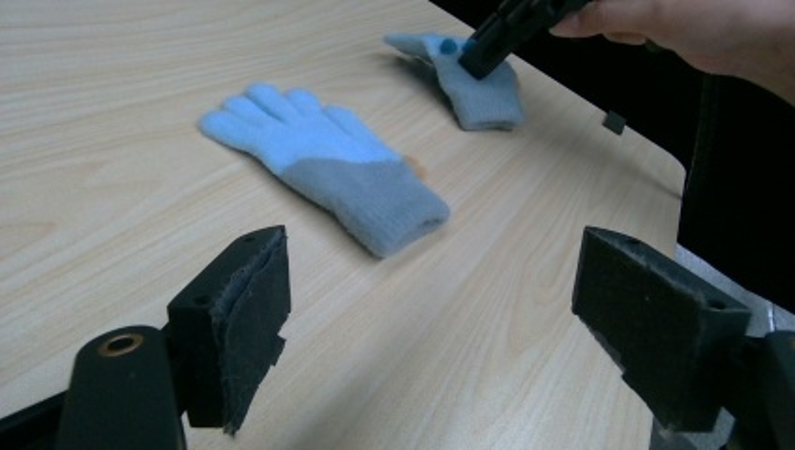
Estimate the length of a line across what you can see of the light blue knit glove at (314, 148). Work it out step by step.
Physical size: about 13.2 cm
Endpoints: (240, 96), (431, 231)
Size in pixels = sqrt((431 - 240)^2 + (231 - 96)^2) = 234 px
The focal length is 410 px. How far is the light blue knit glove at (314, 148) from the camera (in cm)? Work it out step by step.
Depth = focal length * physical size / size in pixels = 410 * 13.2 / 234 = 23.1 cm
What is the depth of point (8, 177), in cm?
15.8
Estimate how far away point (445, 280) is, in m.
0.198
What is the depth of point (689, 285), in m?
0.071
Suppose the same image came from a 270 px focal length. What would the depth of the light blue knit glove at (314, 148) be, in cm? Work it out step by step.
Depth = focal length * physical size / size in pixels = 270 * 13.2 / 234 = 15.2 cm
